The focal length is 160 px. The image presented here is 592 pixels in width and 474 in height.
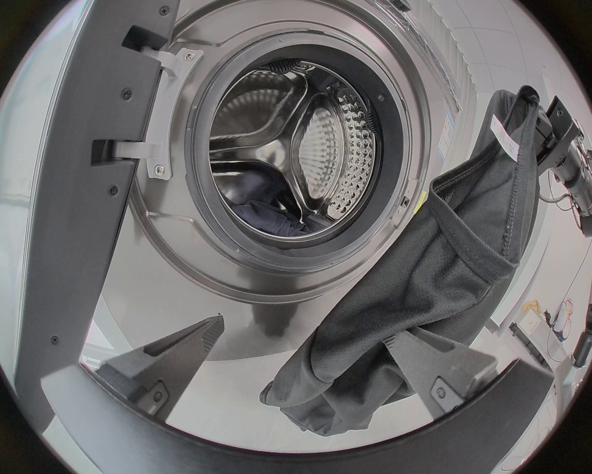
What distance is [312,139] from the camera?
439 millimetres

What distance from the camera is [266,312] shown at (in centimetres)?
26.4

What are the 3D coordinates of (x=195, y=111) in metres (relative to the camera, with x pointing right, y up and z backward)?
(-0.091, 0.113, -0.106)

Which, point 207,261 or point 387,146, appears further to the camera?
point 387,146

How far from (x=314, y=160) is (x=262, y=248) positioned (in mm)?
387

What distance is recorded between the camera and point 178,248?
0.545ft

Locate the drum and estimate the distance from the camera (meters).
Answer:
(321, 142), 0.458 meters

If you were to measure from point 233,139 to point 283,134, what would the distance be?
12.9cm

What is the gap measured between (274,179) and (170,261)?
0.362 m

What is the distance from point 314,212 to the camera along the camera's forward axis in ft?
1.845

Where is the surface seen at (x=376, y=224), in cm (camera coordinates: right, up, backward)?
(14.3, 2.1, -26.7)

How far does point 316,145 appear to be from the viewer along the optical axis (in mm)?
455

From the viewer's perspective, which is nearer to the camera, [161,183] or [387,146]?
[161,183]

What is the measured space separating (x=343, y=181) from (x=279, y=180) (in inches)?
8.53

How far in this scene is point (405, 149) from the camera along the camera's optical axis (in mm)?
209

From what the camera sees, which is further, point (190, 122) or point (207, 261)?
point (207, 261)

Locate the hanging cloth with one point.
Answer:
(432, 278)

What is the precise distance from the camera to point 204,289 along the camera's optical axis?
194 mm

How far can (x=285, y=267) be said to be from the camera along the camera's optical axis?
0.754 ft
